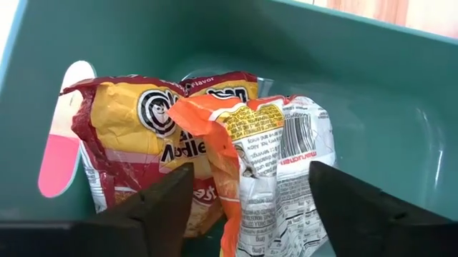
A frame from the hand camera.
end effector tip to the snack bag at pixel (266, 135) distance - 2.3 cm
